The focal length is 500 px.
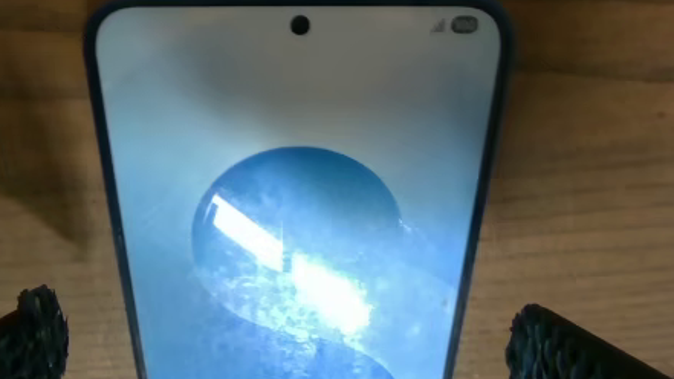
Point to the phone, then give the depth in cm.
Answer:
(298, 191), 9.7 cm

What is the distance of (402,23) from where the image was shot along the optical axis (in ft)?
0.287

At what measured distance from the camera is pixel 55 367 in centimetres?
9.8

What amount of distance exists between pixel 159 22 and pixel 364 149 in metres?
0.044

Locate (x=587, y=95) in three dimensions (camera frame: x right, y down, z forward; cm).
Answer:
(5.0, -1.9, 10.4)

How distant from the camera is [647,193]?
0.116m

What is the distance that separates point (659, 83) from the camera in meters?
0.105

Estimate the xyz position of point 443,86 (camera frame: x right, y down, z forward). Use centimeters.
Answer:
(1.9, -1.9, 9.3)

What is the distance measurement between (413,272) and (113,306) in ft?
0.227

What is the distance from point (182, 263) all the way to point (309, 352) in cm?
3.6

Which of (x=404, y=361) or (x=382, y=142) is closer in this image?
(x=382, y=142)

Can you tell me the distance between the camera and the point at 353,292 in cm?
10.9

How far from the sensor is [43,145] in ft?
0.308

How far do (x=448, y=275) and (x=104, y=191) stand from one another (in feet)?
0.248

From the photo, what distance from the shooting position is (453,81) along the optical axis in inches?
3.67

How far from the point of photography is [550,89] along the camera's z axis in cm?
10.2

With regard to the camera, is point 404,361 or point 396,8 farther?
point 404,361
